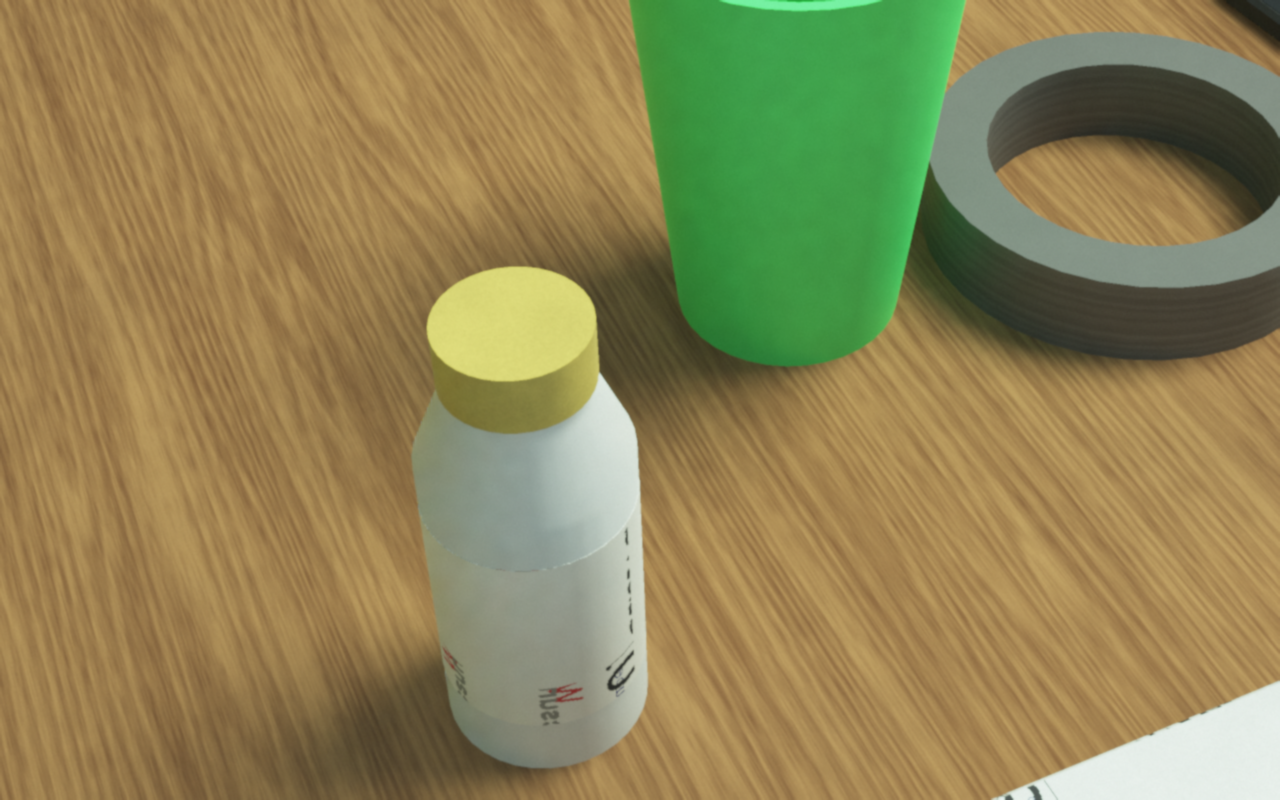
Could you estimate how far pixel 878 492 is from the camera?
0.47m

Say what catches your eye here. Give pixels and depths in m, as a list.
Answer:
- bottle (531,522): 0.362 m

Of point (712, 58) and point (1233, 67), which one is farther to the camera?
point (1233, 67)

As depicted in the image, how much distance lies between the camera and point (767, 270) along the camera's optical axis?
1.547 feet

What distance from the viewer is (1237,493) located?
0.46 metres

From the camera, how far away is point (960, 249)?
1.663 feet

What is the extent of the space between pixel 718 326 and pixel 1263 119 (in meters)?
0.16

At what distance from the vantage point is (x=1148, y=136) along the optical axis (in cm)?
55.7

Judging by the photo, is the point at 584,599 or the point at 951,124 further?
the point at 951,124

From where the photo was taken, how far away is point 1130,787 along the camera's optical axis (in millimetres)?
327

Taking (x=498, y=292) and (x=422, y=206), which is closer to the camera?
(x=498, y=292)

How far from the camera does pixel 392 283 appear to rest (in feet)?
1.72

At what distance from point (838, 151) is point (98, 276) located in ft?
0.68

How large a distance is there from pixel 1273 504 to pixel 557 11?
269 millimetres

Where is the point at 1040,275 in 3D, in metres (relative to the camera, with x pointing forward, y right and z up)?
(0.488, 0.098, 0.030)

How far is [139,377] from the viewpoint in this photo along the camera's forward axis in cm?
50.2

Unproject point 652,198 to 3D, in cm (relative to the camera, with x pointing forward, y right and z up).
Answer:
(54.6, 0.3, 5.5)

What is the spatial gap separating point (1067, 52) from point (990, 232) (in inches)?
3.19
